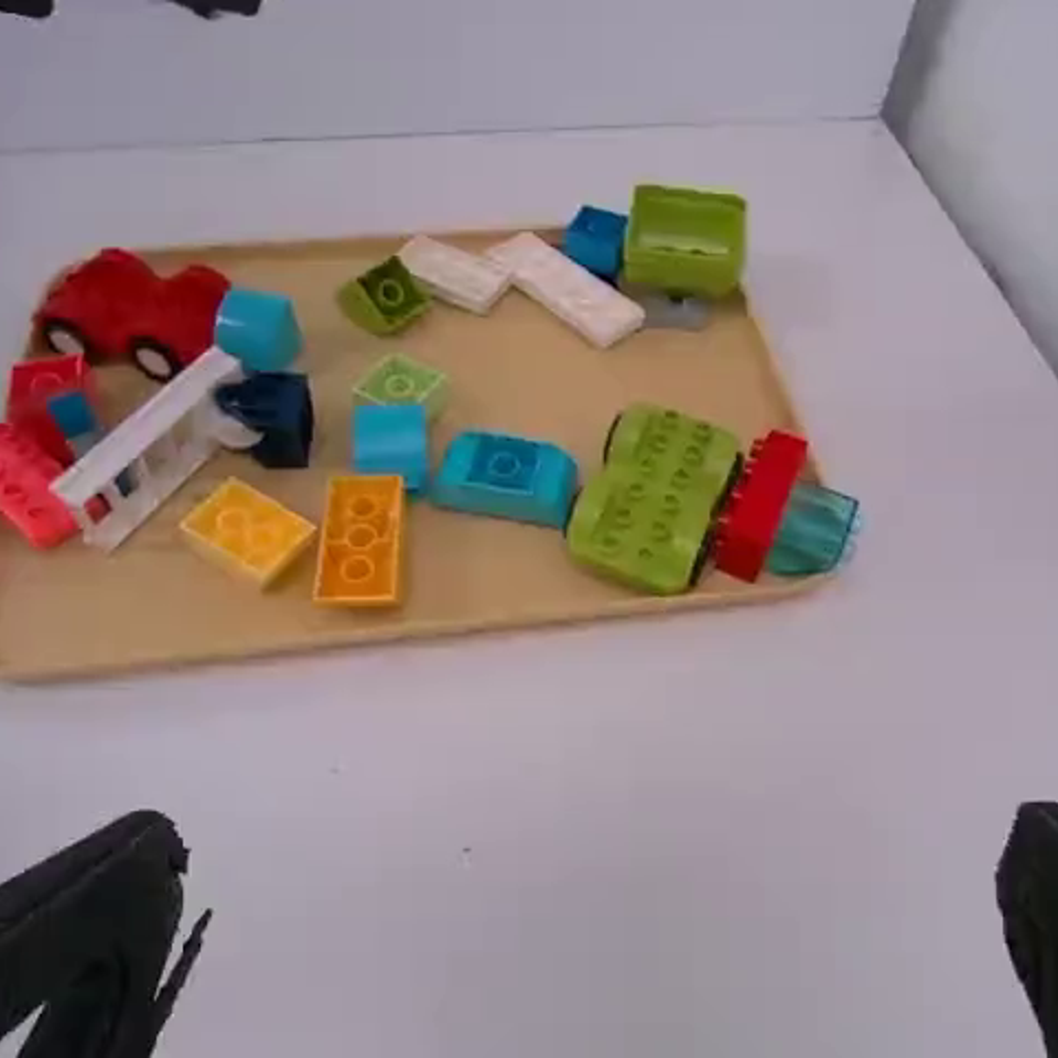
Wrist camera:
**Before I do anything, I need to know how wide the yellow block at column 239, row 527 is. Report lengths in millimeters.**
35 millimeters, roughly.

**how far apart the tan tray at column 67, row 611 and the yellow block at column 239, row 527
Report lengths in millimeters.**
About 79 millimeters, straight-line.

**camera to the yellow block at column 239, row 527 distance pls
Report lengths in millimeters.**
Close to 361 millimeters.

